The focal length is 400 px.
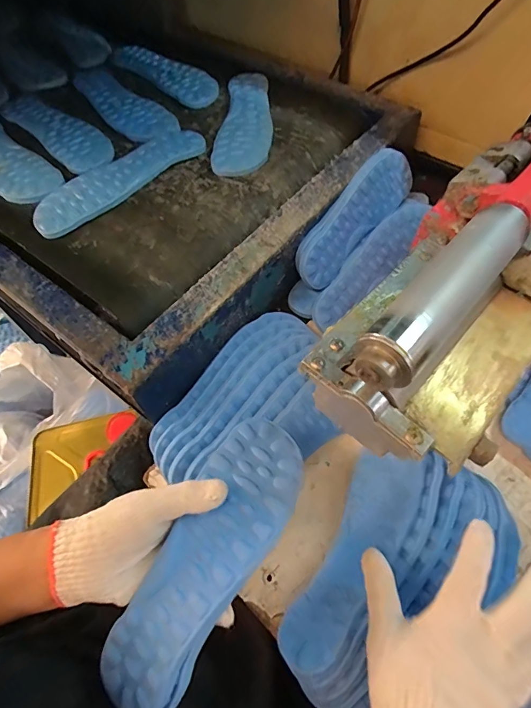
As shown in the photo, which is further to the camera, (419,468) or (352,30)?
(352,30)

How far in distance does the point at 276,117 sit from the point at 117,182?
0.850ft

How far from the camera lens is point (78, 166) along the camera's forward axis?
0.573 metres

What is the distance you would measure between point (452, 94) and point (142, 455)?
0.706 m

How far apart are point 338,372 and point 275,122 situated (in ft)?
1.600

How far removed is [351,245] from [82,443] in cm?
61.8

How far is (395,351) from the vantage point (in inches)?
9.02

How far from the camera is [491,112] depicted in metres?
0.650

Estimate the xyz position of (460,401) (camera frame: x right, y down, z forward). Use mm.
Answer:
(129, 32, 266)

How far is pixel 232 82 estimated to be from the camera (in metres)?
0.652

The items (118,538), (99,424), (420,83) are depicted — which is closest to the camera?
(118,538)

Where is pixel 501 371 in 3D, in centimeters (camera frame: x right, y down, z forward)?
(16.3, 1.2, 27.7)

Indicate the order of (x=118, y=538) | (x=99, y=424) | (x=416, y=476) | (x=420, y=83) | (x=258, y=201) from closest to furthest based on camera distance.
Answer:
(x=118, y=538)
(x=416, y=476)
(x=258, y=201)
(x=420, y=83)
(x=99, y=424)

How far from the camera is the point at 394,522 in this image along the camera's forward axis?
14.15 inches

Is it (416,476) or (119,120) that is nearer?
(416,476)

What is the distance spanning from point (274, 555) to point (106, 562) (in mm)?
183

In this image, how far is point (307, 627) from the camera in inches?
13.37

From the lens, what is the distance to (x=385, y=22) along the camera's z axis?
56.4 centimetres

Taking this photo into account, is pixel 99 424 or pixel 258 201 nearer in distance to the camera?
pixel 258 201

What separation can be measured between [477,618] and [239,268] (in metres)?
0.380

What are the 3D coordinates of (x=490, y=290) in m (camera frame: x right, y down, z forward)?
(0.174, -0.049, 0.312)

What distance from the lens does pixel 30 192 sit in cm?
54.6

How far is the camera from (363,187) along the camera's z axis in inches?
20.38
